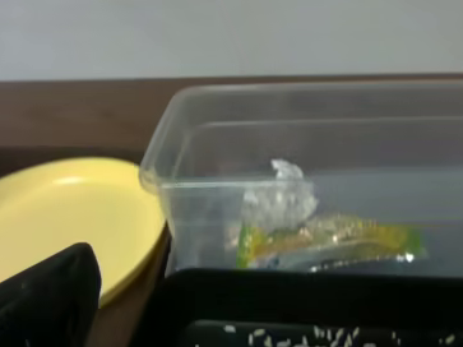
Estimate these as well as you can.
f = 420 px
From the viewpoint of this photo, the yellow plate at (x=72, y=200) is thirty-seven centimetres away.
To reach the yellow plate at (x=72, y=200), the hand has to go left.
